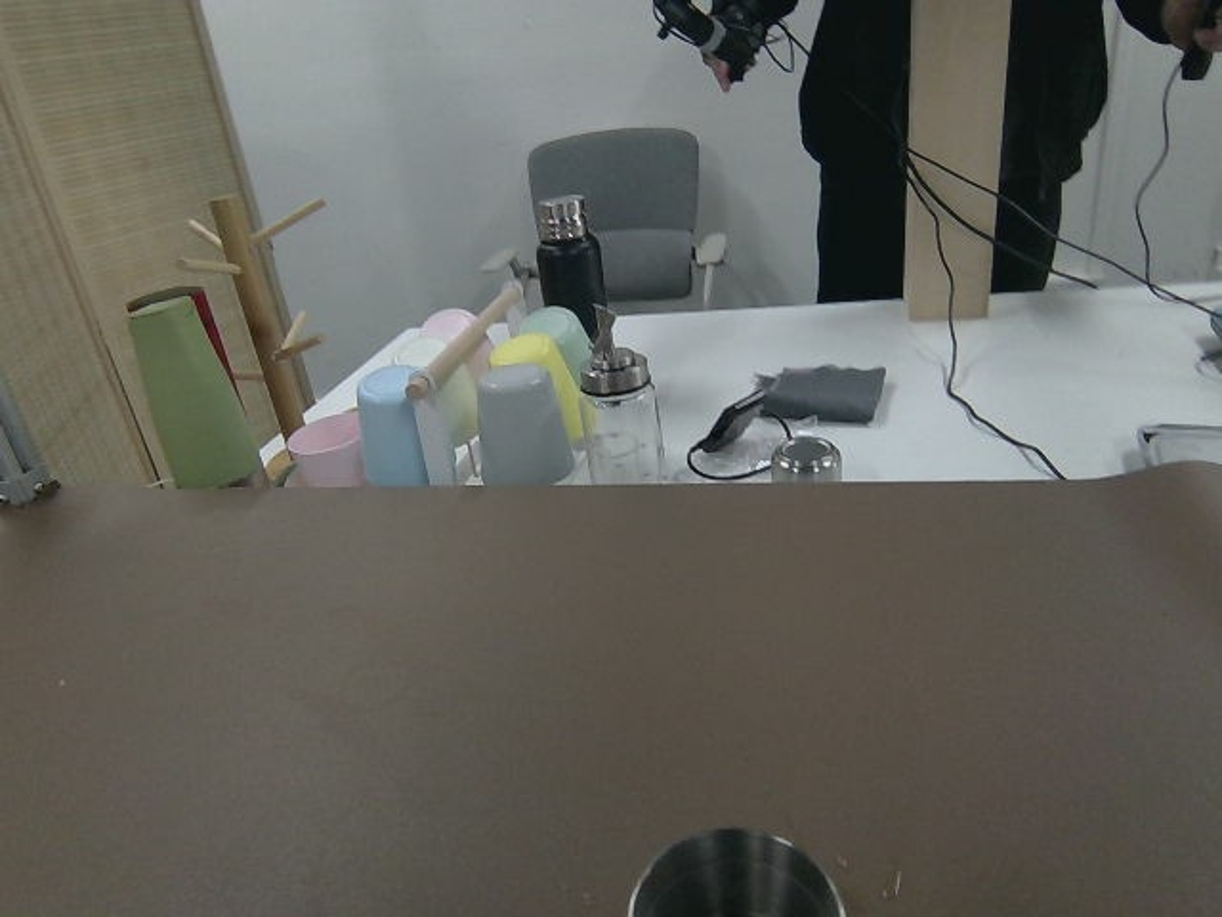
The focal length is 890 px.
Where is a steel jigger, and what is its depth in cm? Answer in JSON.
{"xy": [736, 877], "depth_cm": 33.3}
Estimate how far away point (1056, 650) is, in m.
0.418
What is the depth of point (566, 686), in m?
0.440
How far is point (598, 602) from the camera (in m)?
0.497
